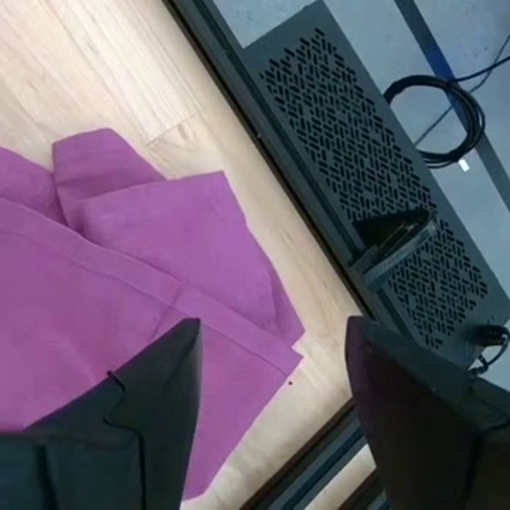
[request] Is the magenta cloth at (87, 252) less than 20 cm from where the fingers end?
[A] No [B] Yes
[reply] B
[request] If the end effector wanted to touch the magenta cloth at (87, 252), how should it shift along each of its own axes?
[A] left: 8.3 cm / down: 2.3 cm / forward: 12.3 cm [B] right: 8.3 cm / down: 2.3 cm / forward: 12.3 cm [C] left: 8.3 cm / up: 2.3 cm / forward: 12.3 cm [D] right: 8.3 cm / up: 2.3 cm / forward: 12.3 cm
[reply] A
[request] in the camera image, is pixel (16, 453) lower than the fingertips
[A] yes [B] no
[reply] A
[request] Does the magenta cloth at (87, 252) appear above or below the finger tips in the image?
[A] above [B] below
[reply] A
